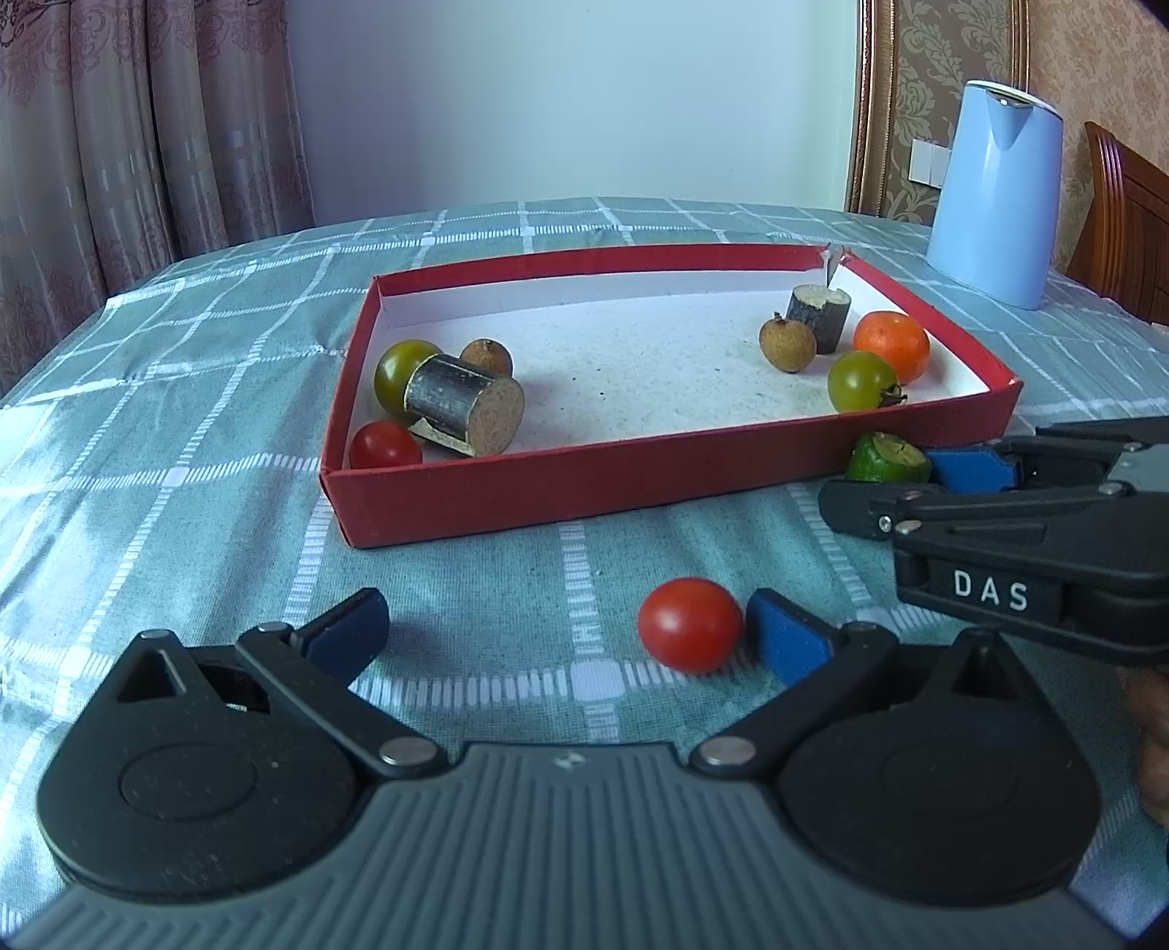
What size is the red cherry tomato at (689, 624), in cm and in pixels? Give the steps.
True size: about 2.5 cm
Edges: (668, 668), (711, 581)
Apparent size = sqrt((711 - 668)^2 + (668 - 581)^2) = 97 px
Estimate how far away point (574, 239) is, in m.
0.44
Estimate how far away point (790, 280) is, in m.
0.34
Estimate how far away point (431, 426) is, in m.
0.20
